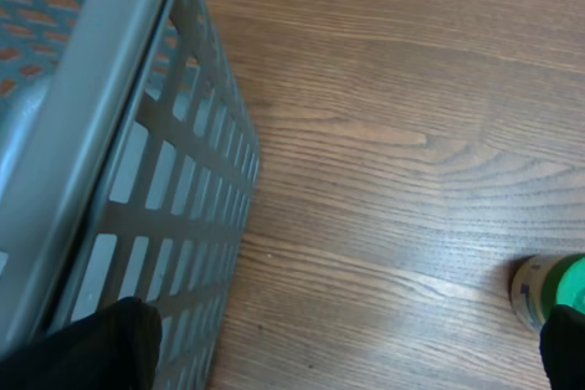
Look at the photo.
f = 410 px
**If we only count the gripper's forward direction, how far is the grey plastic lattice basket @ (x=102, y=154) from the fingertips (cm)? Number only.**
0.7

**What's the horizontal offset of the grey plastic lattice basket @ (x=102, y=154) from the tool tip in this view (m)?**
left: 0.050

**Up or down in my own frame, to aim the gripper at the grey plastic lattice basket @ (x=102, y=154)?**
up

